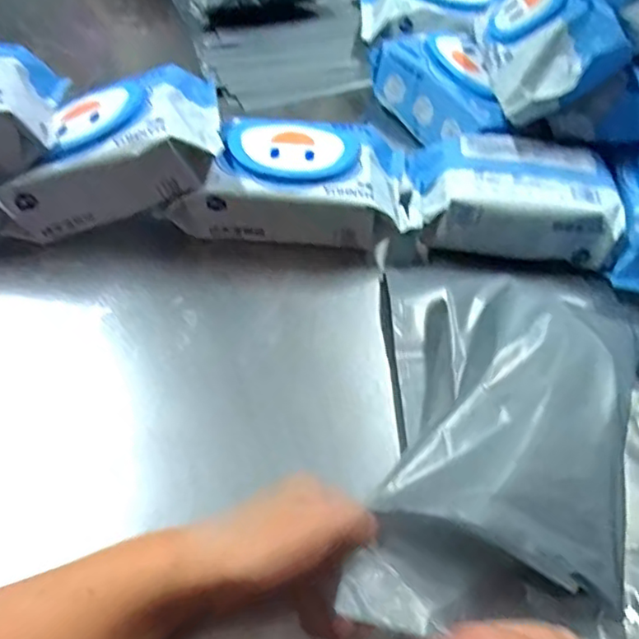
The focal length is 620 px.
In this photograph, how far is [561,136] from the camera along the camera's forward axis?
1.862 feet

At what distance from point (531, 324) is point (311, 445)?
0.181 metres

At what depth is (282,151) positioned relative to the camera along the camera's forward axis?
1.714 feet

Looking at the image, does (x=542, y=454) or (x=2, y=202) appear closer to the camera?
(x=542, y=454)

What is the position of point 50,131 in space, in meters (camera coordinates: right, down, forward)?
(-0.210, -0.147, 0.486)

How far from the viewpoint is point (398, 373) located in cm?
48.4

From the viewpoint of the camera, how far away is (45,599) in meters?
0.309

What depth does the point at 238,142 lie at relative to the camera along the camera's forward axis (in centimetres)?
52.6

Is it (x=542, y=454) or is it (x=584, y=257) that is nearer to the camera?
(x=542, y=454)

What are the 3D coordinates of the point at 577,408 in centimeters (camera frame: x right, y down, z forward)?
(16.0, 5.5, 38.5)

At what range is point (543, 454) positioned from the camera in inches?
14.31

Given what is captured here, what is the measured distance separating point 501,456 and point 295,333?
199 millimetres

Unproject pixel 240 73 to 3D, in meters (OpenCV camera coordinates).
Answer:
(-0.088, -0.273, 0.690)

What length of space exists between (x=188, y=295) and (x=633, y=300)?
38.6 cm

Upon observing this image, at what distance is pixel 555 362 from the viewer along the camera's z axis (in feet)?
1.331

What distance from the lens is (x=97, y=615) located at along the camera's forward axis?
0.311 metres

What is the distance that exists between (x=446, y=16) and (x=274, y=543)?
0.587 m

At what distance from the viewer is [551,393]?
0.391 metres

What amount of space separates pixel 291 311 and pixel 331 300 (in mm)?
36

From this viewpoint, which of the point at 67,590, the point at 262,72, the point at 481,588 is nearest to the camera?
the point at 67,590

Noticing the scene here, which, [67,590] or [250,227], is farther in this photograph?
[250,227]

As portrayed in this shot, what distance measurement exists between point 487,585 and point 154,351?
289mm

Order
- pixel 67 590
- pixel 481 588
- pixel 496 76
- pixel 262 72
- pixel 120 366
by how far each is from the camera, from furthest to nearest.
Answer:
pixel 262 72, pixel 496 76, pixel 120 366, pixel 481 588, pixel 67 590
